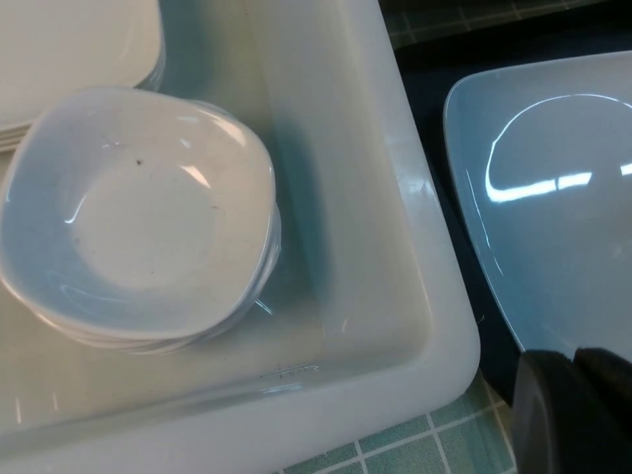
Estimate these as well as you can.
- Report the depth value at pixel [594, 217].
- about 17.0 inches
- How far off is pixel [276, 417] from whoever took this picture?
- about 8.6 inches
- Depth to pixel [492, 63], please.
- about 18.1 inches
- Give the depth of pixel [0, 209] relative to the camera.
- about 10.8 inches
- How much farther into the scene does pixel [299, 127] lie than pixel [474, 337]?
- about 4.6 inches
- I want to know how far pixel [299, 61] is from the camera.
- about 13.1 inches
